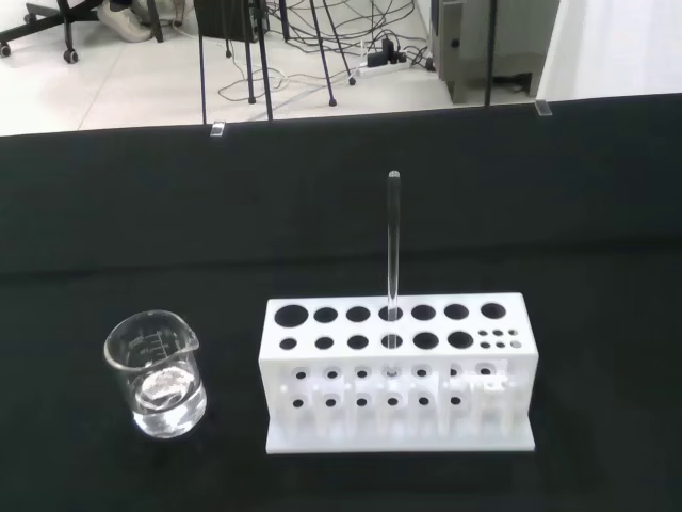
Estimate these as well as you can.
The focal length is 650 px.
> Depth reading at the point at (498, 230)?
78.2 centimetres.
> Please report the distance between the lens and the point at (553, 490).
53.0 centimetres.
> How distant is the point at (559, 270) from the point at (471, 181)?
19.2 centimetres.
> depth of the point at (559, 270)
72.5 centimetres.
> I'd like the distance from the camera to the point at (146, 448).
58.1 centimetres.
> Given the point at (210, 90) and the point at (471, 181), return the one farther from the camera.
The point at (210, 90).
